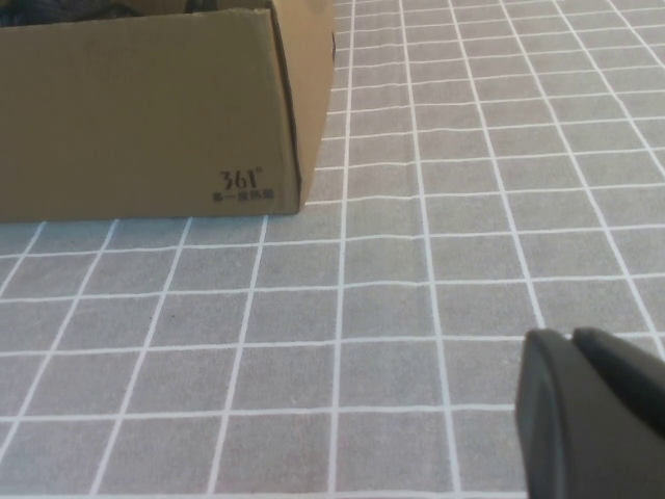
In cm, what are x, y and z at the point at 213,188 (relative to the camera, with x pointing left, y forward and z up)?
(6.6, 37.5, 4.1)

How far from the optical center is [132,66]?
324mm

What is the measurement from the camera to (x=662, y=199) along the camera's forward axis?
14.49 inches

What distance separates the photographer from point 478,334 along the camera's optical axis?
0.982ft

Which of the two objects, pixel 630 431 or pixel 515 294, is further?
pixel 515 294

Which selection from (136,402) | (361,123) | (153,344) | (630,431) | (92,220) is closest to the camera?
(630,431)

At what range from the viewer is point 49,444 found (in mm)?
274

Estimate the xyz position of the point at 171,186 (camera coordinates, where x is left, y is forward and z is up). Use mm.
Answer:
(91, 376, 42)

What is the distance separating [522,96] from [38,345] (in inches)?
14.71

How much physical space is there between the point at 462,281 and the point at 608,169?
141 millimetres

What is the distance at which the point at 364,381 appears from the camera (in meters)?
0.284

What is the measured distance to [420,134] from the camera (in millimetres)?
447

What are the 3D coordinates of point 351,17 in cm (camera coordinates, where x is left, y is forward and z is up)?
(-2.8, 63.4, 24.2)

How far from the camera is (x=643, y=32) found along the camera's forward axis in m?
0.546

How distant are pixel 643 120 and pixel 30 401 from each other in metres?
0.418

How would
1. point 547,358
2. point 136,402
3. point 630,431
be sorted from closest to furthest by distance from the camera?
point 630,431
point 547,358
point 136,402

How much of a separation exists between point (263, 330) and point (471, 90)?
0.282m

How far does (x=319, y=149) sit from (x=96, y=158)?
152 millimetres

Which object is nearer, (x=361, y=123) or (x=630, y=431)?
(x=630, y=431)

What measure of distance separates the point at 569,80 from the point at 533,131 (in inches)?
3.33

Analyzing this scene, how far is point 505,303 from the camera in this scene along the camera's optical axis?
0.314m

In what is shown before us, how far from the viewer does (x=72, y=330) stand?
327mm

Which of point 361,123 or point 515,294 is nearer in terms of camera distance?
point 515,294
